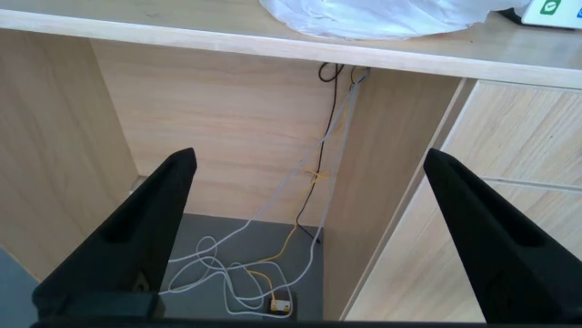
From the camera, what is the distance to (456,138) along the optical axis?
13.14 inches

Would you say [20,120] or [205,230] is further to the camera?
[205,230]

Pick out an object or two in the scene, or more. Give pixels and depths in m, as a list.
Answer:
- bag (382, 14): 0.285 m

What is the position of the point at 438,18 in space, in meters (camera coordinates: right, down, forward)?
(0.137, -0.139, 0.282)

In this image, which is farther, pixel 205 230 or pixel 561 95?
pixel 205 230

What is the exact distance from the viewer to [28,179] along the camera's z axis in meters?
0.68

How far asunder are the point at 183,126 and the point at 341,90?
0.52 metres

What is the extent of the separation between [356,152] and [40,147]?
75.8 centimetres

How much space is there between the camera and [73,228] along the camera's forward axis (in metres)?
0.84

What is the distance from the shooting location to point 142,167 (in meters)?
1.12

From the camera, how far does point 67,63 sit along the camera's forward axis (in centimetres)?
74.8

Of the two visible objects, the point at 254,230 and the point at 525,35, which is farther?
the point at 254,230

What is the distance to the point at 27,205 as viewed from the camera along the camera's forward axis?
68.7 centimetres

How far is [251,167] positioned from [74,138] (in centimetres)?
52.2

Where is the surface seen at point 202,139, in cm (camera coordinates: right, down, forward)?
(-30.0, -9.3, 101.1)

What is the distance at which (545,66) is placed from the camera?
0.28 m

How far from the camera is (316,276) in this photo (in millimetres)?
1122

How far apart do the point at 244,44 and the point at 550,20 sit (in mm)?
397
